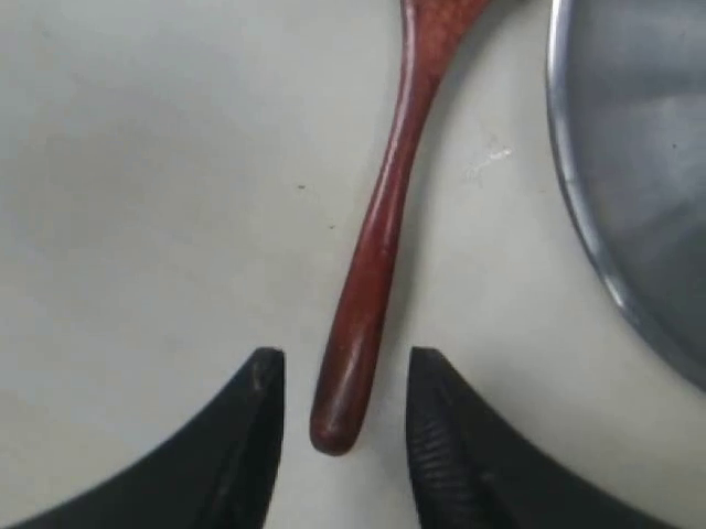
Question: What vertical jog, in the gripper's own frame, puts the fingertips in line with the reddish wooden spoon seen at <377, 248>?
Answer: Move 2.1 centimetres up.

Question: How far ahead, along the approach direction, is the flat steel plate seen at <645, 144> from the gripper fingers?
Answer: 3.9 centimetres forward.

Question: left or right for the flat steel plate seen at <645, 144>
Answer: Right, I think.

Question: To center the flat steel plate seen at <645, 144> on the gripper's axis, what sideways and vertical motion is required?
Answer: Go 7.7 centimetres right and 4.6 centimetres up.

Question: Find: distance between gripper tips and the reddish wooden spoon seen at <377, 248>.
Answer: 3.7 centimetres from the fingertips.

